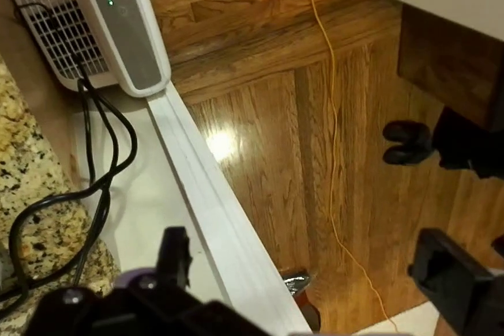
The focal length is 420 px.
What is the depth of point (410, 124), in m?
1.962
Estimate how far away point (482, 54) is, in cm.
137.9
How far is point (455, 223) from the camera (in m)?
2.736
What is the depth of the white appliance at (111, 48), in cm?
88.1
